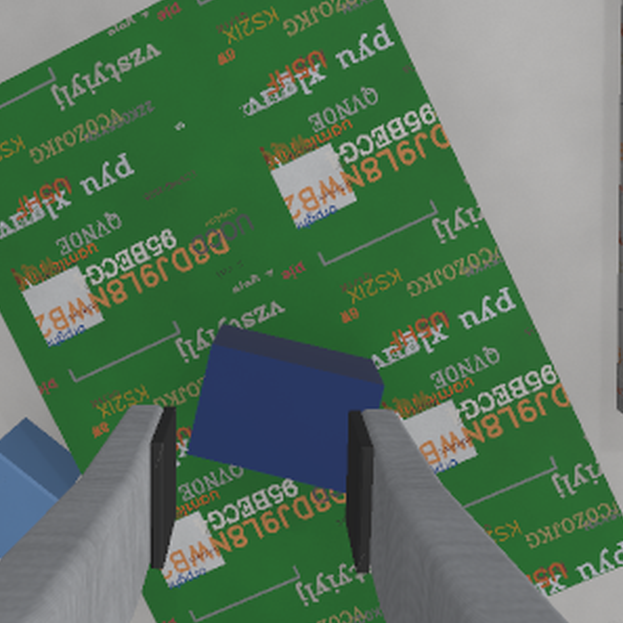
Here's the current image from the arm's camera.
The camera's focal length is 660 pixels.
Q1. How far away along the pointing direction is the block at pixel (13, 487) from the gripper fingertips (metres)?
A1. I'd say 0.095 m.

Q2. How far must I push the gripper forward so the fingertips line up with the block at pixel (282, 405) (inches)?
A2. 2.5 in along the approach axis.

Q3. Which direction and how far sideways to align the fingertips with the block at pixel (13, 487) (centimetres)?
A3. 8.9 cm to the left to line up with the block at pixel (13, 487).

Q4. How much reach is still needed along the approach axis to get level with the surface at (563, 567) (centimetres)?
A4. Close to 8.5 cm.

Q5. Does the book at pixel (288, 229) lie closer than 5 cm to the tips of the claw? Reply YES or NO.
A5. NO.

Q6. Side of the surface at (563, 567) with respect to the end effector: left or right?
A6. Right for the surface at (563, 567).

